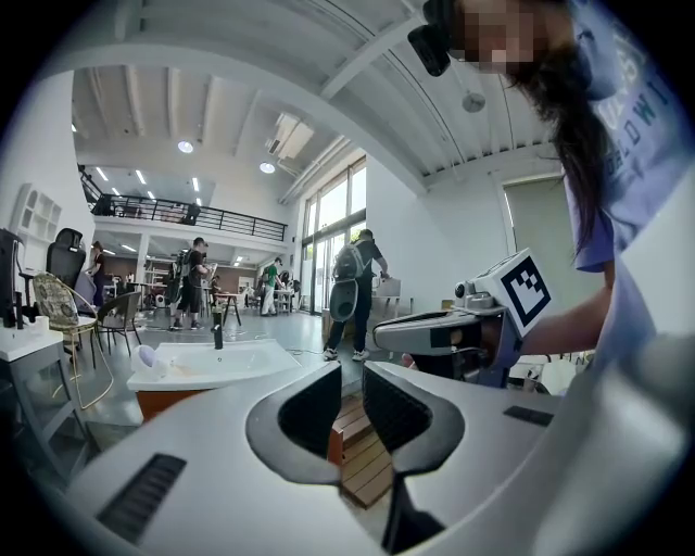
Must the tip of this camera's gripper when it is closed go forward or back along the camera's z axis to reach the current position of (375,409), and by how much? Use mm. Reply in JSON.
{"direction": "back", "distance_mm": 23}

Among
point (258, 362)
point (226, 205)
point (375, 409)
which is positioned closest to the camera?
point (375, 409)

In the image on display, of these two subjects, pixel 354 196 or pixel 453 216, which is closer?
pixel 453 216

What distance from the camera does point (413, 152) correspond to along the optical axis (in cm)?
180.7

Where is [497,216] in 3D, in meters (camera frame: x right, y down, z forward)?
(1.865, -0.797, 1.578)

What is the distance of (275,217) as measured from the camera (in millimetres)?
6384

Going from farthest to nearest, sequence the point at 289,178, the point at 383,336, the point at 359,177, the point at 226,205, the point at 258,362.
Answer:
the point at 289,178
the point at 226,205
the point at 359,177
the point at 258,362
the point at 383,336

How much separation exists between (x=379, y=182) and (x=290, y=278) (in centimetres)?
417.8

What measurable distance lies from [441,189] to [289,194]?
576.2cm

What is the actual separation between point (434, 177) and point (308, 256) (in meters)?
4.353

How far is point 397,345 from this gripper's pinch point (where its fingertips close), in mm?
63

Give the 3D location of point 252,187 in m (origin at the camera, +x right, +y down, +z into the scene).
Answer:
(-3.921, -3.744, 5.567)

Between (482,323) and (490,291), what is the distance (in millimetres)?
33

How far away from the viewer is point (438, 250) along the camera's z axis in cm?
218.1

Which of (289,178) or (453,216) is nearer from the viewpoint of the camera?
(453,216)

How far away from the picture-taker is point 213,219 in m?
4.842

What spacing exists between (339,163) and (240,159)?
167.12 inches

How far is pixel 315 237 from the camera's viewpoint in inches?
202.32

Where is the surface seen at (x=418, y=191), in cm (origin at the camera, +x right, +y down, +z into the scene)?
(107.0, -137.1, 226.5)

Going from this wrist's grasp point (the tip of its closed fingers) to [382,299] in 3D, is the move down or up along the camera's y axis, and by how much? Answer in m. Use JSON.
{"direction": "down", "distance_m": 0.230}

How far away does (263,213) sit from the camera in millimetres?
6050

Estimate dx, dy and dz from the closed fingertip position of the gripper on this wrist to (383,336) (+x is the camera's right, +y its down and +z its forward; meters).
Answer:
(0.028, 0.006, 0.055)

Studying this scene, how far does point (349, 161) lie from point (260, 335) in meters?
4.828

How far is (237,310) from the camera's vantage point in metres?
3.023

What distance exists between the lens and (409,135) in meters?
1.534

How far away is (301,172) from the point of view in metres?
5.234

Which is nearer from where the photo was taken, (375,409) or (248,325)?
(375,409)
